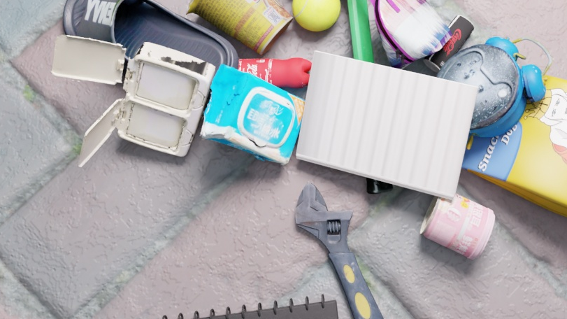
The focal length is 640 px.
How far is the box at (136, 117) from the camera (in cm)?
76.9
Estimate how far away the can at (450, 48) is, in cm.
88.1
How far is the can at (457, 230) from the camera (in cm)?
81.3
